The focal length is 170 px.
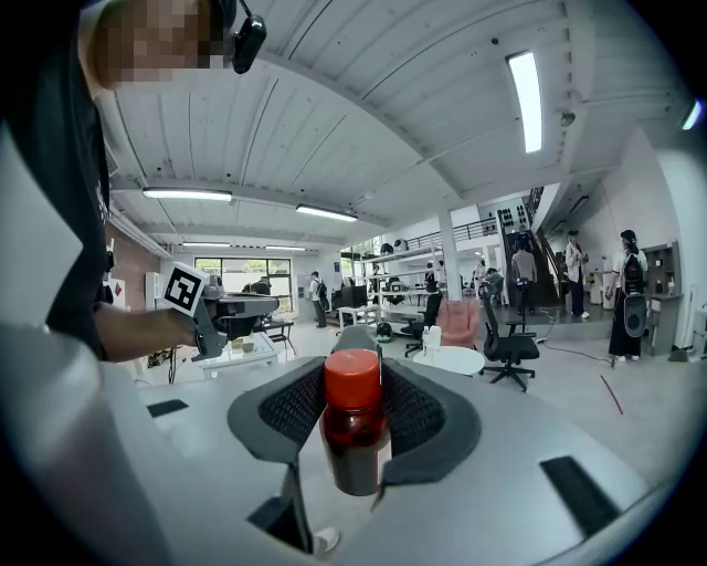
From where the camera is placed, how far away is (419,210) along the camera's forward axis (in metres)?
3.55

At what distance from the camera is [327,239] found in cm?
533.8

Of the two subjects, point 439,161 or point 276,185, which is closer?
point 439,161

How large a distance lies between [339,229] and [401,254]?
2.12 meters

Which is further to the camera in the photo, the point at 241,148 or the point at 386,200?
the point at 386,200

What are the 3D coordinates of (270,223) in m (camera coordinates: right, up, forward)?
(-2.099, 1.359, 3.789)

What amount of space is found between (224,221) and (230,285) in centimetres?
302.6

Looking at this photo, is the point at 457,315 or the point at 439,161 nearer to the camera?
the point at 439,161

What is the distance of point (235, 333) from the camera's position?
279 mm

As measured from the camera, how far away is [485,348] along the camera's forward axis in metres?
1.50

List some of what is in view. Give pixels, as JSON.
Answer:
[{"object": "bottle", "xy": [354, 437]}]

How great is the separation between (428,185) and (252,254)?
589.6 cm

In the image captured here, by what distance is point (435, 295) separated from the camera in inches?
94.35

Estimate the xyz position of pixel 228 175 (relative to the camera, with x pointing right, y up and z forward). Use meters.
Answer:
(-1.800, 1.471, 1.818)

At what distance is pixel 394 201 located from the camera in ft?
10.64

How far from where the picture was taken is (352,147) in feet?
5.69

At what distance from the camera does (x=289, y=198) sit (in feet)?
8.68

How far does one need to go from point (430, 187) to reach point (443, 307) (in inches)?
85.32
